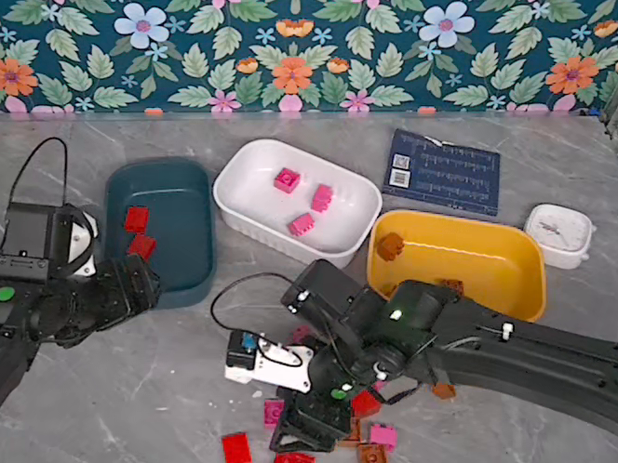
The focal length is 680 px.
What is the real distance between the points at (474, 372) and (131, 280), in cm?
36.8
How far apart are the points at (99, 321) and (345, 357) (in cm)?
26.0
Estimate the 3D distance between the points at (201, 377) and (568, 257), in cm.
56.0
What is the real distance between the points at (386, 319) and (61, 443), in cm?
50.0
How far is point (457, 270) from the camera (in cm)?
102.0
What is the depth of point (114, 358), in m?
0.94
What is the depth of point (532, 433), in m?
0.87
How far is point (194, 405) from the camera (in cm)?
89.7
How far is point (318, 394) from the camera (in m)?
0.70
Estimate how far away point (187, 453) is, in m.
0.86
